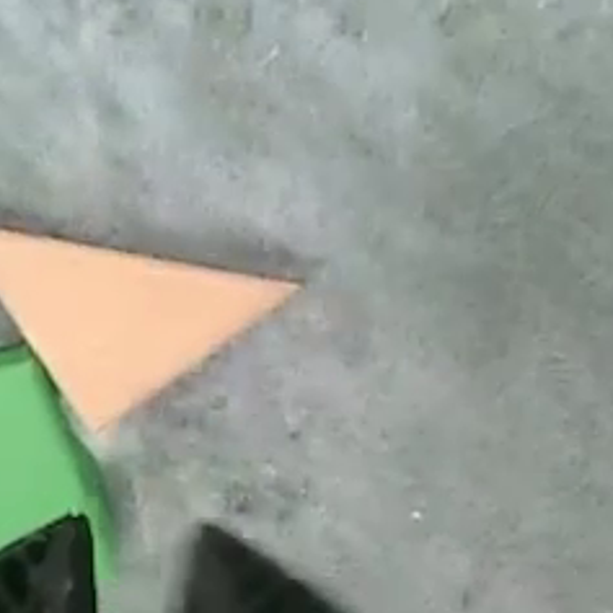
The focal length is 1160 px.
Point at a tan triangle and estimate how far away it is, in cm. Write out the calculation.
Pixel: (117, 314)
Edges: (94, 431), (128, 251)
Apparent size = sqrt((128 - 94)**2 + (431 - 251)**2) = 183 px
Real size ~ 2.7 cm
Distance = focal length * real size / apparent size = 1160 * 2.7 / 183 = 17.1 cm
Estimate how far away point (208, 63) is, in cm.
15.3
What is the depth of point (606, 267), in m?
0.164
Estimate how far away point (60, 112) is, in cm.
15.5
